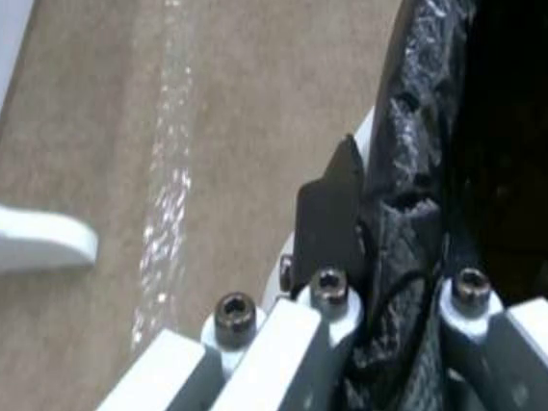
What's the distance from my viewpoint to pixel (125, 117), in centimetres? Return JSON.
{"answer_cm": 62.1}
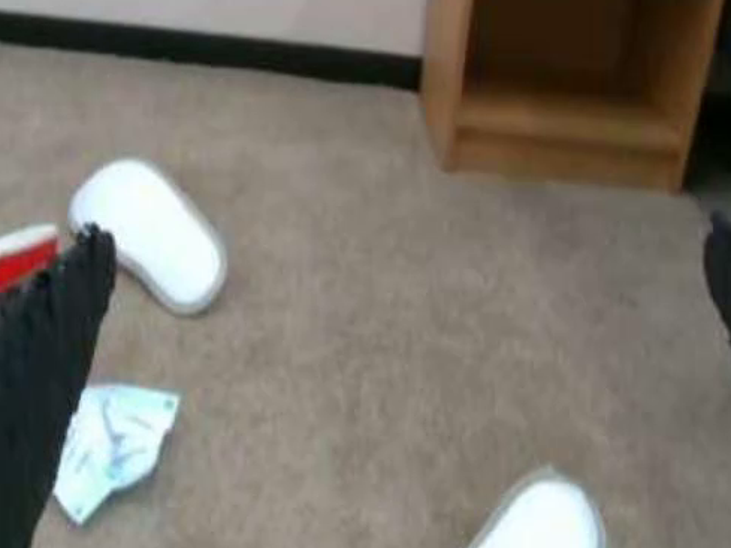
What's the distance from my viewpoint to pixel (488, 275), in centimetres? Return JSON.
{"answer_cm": 93.5}
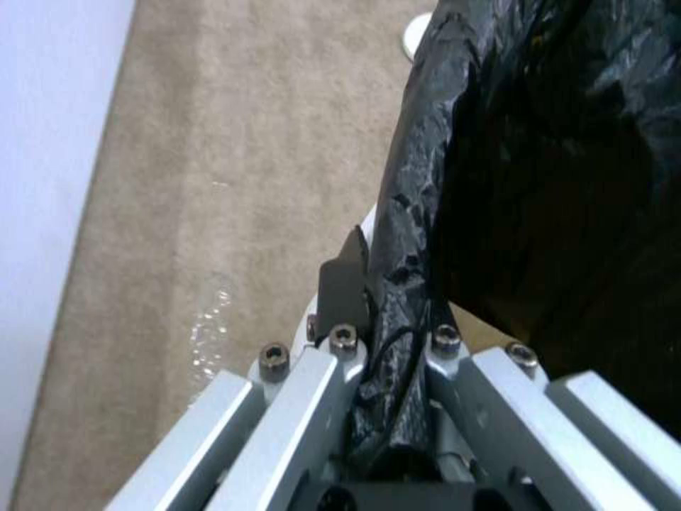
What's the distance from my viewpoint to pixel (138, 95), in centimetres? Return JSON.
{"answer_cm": 64.8}
